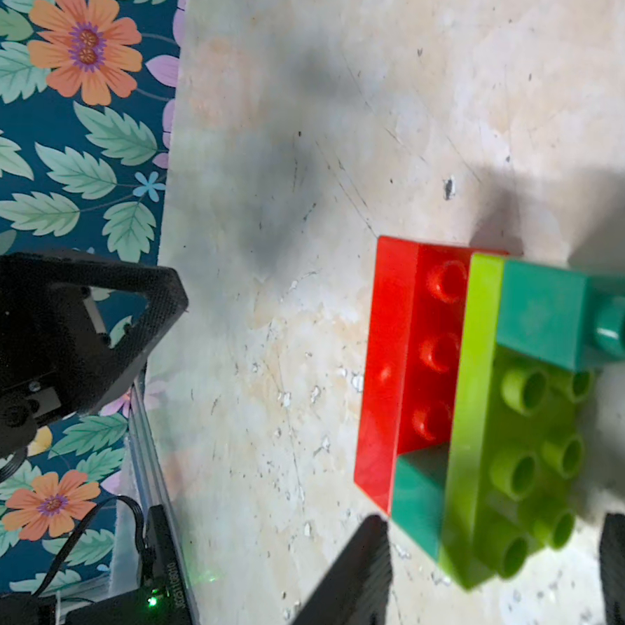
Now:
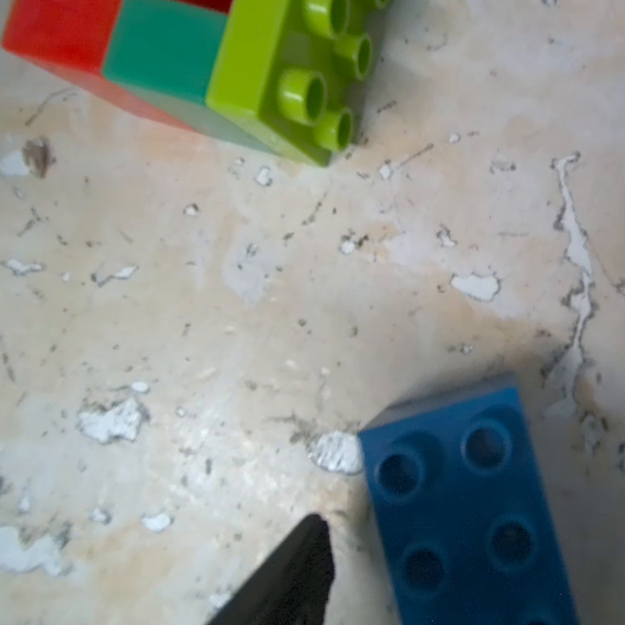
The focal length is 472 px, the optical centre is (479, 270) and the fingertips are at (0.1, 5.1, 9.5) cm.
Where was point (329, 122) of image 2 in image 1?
[545, 534]
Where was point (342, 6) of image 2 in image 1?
[530, 465]
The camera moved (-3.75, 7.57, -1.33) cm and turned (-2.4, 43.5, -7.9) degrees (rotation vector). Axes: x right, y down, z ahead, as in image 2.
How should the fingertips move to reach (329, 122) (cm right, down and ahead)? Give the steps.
In image 1: (545, 534)
Lens distortion: small
Without the rotation = (545, 534) rotated by (2.4, -43.5, 7.9) degrees = (96, 549)
Parallax in y = 549 - 122 = 427 px
Pixels from centre = 549 - 270 = 279 px
Depth = (focal length × move down - pixels from centre × move ahead) / parallax = (472 × 7.57 - 279 × (-1.33)) / 427 = (3573.04 - (-371.07)) / 427 = 3944.11 / 427 = 9.2 cm
Right of the camera ≈ -2.9 cm
Down from the camera ≈ -2.7 cm
From the fingertips = (right, down, depth) - fingertips = (-2.9, -2.7, 9.2) - (0.1, 5.1, 9.5) = (-3.0, -7.8, -0.3) cm
Between the fingers? no
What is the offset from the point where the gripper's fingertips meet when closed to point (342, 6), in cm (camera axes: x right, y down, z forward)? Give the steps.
In image 1: (530, 465)
Lens distortion: small
Without the rotation = (530, 465) rotated by (2.4, -43.5, 7.9) degrees = (85, 468)
Parallax in y = 468 - 6 = 462 px
Pixels from centre = 468 - 270 = 198 px
Depth = (focal length × move down - pixels from centre × move ahead) / parallax = (472 × 7.57 - 198 × (-1.33)) / 462 = (3573.04 - (-263.34)) / 462 = 3836.38 / 462 = 8.3 cm
Right of the camera ≈ -2.4 cm
Down from the camera ≈ -4.3 cm
From the fingertips = (right, down, depth) - fingertips = (-2.4, -4.3, 8.3) - (0.1, 5.1, 9.5) = (-2.5, -9.4, -1.2) cm
Between the fingers? no
